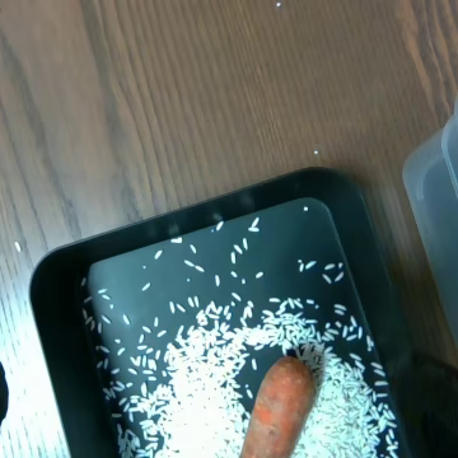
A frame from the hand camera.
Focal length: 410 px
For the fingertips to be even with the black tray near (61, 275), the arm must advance 5.6 inches.
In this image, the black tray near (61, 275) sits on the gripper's left.
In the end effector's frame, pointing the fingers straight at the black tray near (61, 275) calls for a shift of 3.2 inches left and 2.5 inches down.
